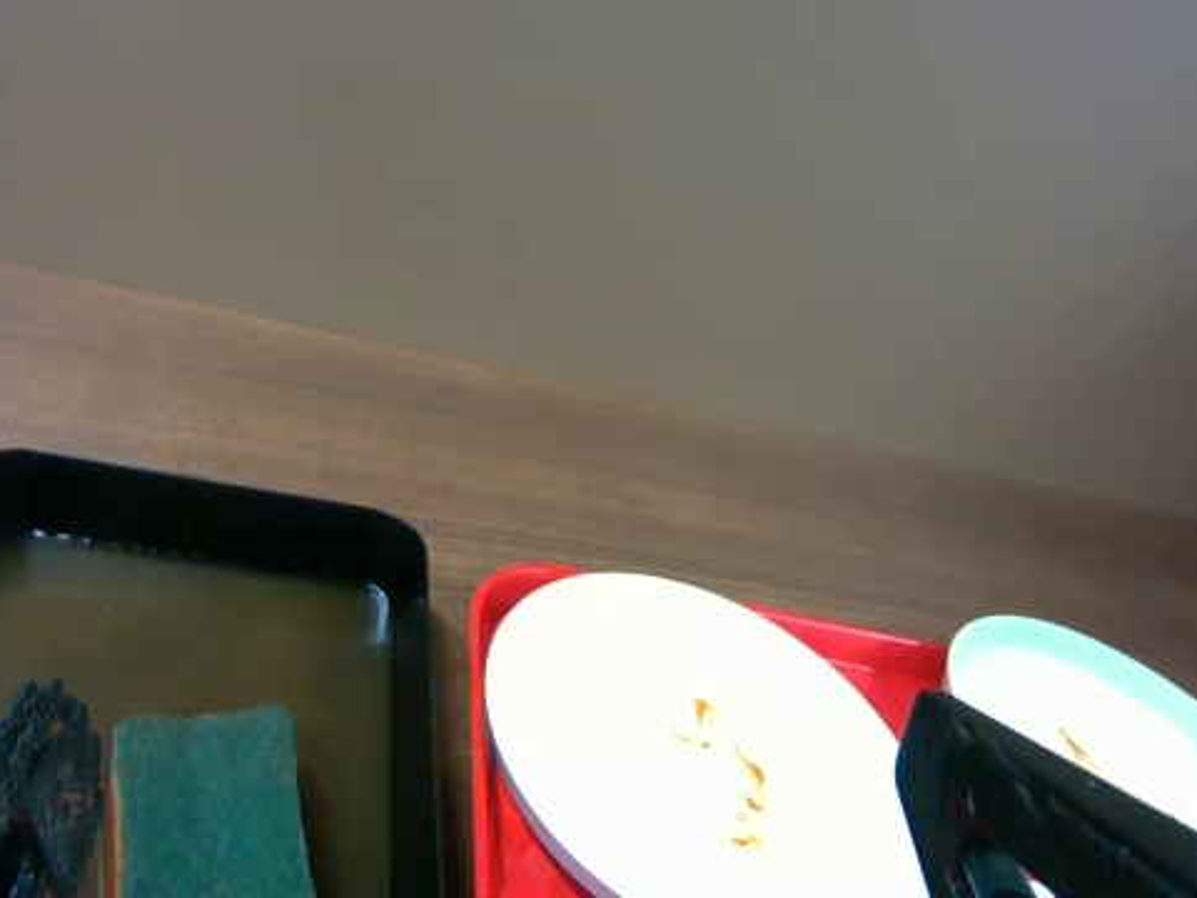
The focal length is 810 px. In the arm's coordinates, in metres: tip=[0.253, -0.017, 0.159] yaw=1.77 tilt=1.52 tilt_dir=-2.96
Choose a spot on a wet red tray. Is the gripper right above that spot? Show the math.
Wet red tray: pixel (891, 664)
Spot straight below the gripper: below the image
Gap right in the image ≈ 0.266 m
Gap up in the image ≈ 0.252 m
Image right, in the arm's axes = (cos(yaw), sin(yaw)) = (cos(1.77), sin(1.77)) = (-0.198, 0.980)
Image up, in the arm's axes = (-sin(yaw), cos(yaw)) = (-0.980, -0.198)
Move = gap right × image right + gap up × image up = 0.266 × (-0.198, 0.980) + 0.252 × (-0.980, -0.198) = (-0.300, 0.211) m
Target = tip + move = (0.253, -0.017) + (-0.300, 0.211) = (-0.047, 0.194) m
Distance to move = √((-0.300)² + 0.211²) = 0.367 m
Lined up (within 0.02 m)? 0.367 ≥ 0.02, so no
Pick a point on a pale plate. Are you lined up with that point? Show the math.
Pale plate: pixel (622, 647)
Spot straight below the gripper: below the image
Gap right in the image ≈ 0.108 m
Gap up in the image ≈ 0.215 m
Image right, in the arm's axes = (cos(yaw), sin(yaw)) = (cos(1.77), sin(1.77)) = (-0.198, 0.980)
Image up, in the arm's axes = (-sin(yaw), cos(yaw)) = (-0.980, -0.198)
Move = gap right × image right + gap up × image up = 0.108 × (-0.198, 0.980) + 0.215 × (-0.980, -0.198) = (-0.232, 0.063) m
Target = tip + move = (0.253, -0.017) + (-0.232, 0.063) = (0.021, 0.046) m
Distance to move = √((-0.232)² + 0.063²) = 0.240 m
Lined up (within 0.02 m)? 0.240 ≥ 0.02, so no
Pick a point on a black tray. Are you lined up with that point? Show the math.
Black tray: pixel (73, 525)
Spot straight below the gripper: below the image
Gap right in the image ≈ -0.137 m
Gap up in the image ≈ 0.212 m
Image right, in the arm's axes = (cos(yaw), sin(yaw)) = (cos(1.77), sin(1.77)) = (-0.198, 0.980)
Image up, in the arm's axes = (-sin(yaw), cos(yaw)) = (-0.980, -0.198)
Move = gap right × image right + gap up × image up = -0.137 × (-0.198, 0.980) + 0.212 × (-0.980, -0.198) = (-0.181, -0.176) m
Target = tip + move = (0.253, -0.017) + (-0.181, -0.176) = (0.072, -0.193) m
Distance to move = √((-0.181)² + (-0.176)²) = 0.252 m
Lined up (within 0.02 m)? 0.252 ≥ 0.02, so no
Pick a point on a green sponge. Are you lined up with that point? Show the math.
Green sponge: pixel (205, 811)
Spot straight below the gripper: below the image
Gap right in the image ≈ -0.044 m
Gap up in the image ≈ 0.082 m
Image right, in the arm's axes = (cos(yaw), sin(yaw)) = (cos(1.77), sin(1.77)) = (-0.198, 0.980)
Image up, in the arm's axes = (-sin(yaw), cos(yaw)) = (-0.980, -0.198)
Move = gap right × image right + gap up × image up = -0.044 × (-0.198, 0.980) + 0.082 × (-0.980, -0.198) = (-0.072, -0.059) m
Target = tip + move = (0.253, -0.017) + (-0.072, -0.059) = (0.181, -0.076) m
Distance to move = √((-0.072)² + (-0.059)²) = 0.093 m
Lined up (within 0.02 m)? 0.093 ≥ 0.02, so no
